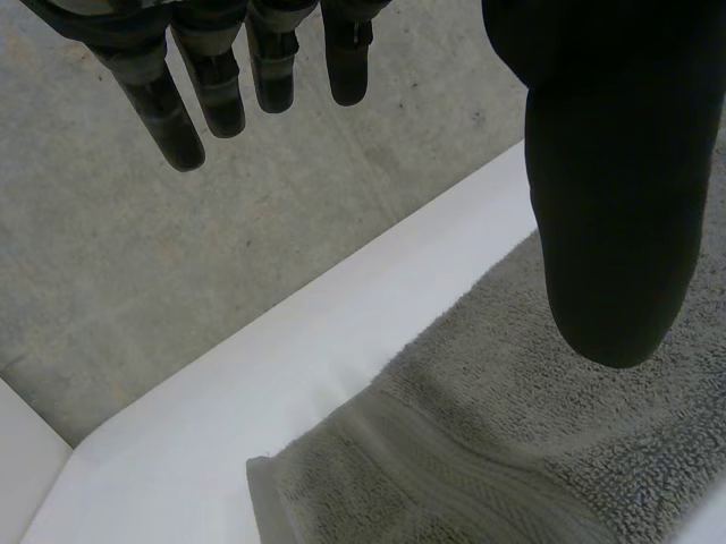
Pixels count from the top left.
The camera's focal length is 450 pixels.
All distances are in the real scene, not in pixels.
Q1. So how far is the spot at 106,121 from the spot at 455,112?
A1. 0.502 meters

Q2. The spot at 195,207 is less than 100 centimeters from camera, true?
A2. yes

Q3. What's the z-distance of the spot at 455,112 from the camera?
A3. 0.711 meters

